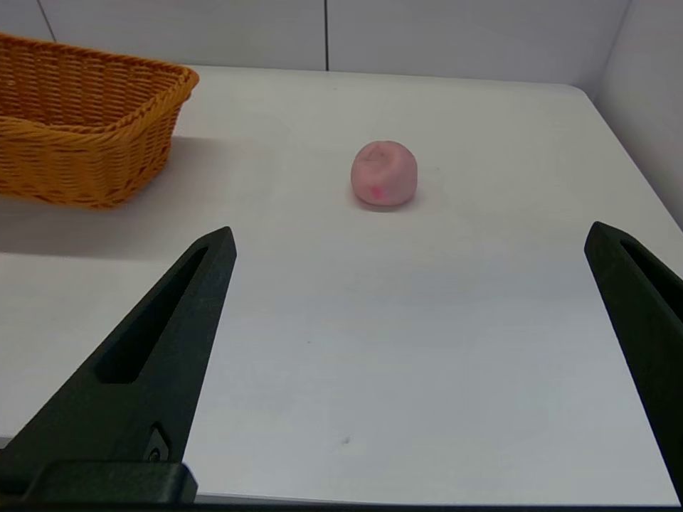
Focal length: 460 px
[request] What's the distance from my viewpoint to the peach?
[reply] 40.4 centimeters
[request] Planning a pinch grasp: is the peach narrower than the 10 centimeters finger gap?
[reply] Yes
